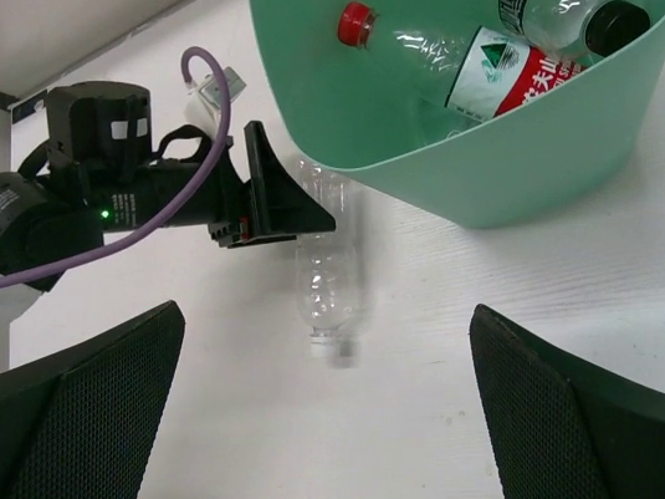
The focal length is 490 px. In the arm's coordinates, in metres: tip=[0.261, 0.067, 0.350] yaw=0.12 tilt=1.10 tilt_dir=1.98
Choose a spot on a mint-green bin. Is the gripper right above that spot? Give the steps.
Mint-green bin: pixel (526, 162)
Where the gripper would land: (520, 321)
Gap right in the image ≈ 0.038 m
Gap up in the image ≈ 0.090 m
Image right, in the arm's axes = (cos(yaw), sin(yaw)) = (cos(0.12), sin(0.12)) = (0.993, 0.120)
Image up, in the arm's axes = (-sin(yaw), cos(yaw)) = (-0.120, 0.993)
Move = gap right × image right + gap up × image up = 0.038 × (0.993, 0.120) + 0.090 × (-0.120, 0.993) = (0.027, 0.094) m
Goal = tip + move = (0.261, 0.067) + (0.027, 0.094) = (0.288, 0.161) m
Length of the move = √(0.027² + 0.094²) = 0.098 m
Lined up (within 0.02 m)? 0.098 ≥ 0.02, so no
